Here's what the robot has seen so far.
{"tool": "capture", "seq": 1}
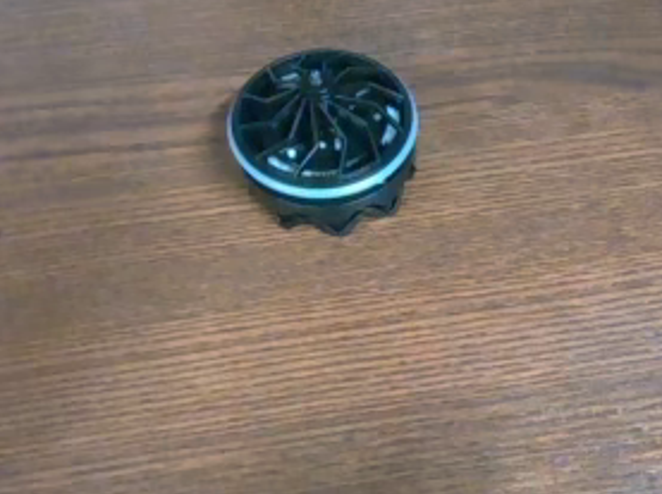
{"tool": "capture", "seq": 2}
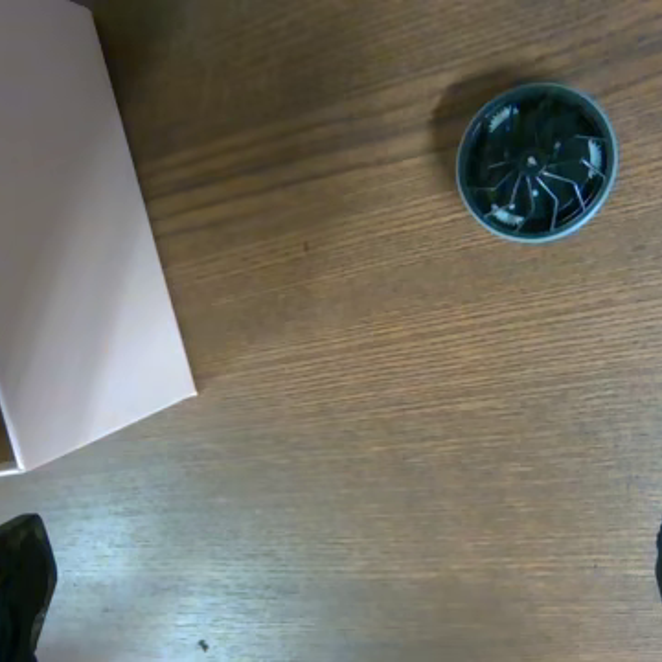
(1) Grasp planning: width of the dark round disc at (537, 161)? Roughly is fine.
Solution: ~52 millimeters
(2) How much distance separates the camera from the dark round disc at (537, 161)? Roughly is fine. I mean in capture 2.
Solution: ~197 millimeters
